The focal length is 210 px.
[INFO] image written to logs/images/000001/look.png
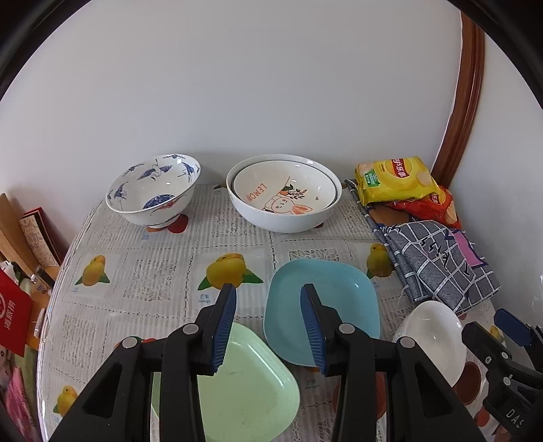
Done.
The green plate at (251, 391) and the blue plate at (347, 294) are 0.177 m apart.
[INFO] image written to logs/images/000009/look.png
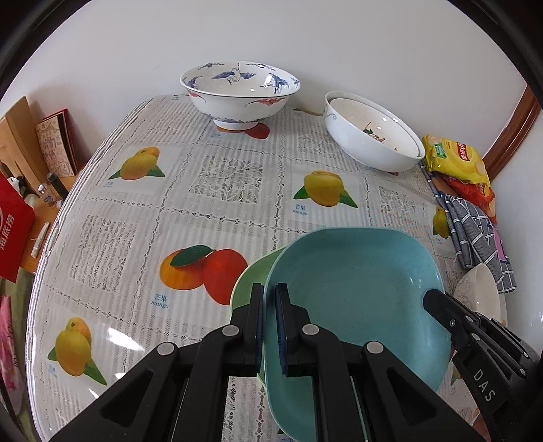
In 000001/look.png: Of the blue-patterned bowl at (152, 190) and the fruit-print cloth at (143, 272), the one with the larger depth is the blue-patterned bowl.
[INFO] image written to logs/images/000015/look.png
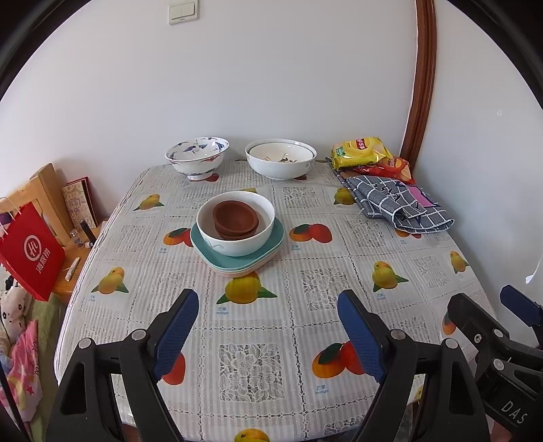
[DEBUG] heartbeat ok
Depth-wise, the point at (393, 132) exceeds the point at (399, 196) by 0.158 m.
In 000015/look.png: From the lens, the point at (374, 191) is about 0.418 m away.
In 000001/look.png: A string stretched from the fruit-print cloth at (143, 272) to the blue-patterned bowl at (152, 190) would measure 0.184 m.
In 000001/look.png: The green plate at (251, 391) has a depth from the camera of 0.177 m.
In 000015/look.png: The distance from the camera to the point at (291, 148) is 0.600 m.
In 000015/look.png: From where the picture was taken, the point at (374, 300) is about 0.289 m away.
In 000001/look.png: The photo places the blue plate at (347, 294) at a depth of 0.266 m.
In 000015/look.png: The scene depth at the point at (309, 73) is 0.485 m.
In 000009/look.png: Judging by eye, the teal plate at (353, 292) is 0.141 m from the camera.
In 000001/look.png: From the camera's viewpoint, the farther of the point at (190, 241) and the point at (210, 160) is the point at (210, 160).
